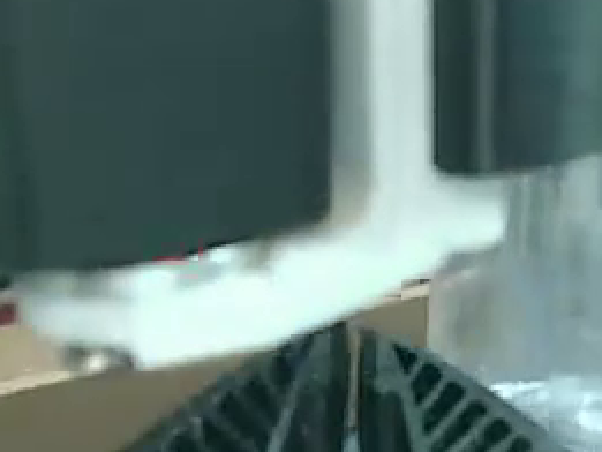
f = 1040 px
**Question:** Measure the spot at (423, 229) to the spot at (587, 74), straight line. [cm]
**Answer:** 1.6 cm

**Question:** Tell me the distance from the viewpoint to the spot at (510, 68). [cm]
**Answer:** 7.1 cm

**Question:** Give the depth of the spot at (587, 74) relative to the camera. [cm]
**Answer:** 7.2 cm

**Question:** What distance is the spot at (169, 238) from the camera at (cm)?
**Answer:** 7.2 cm

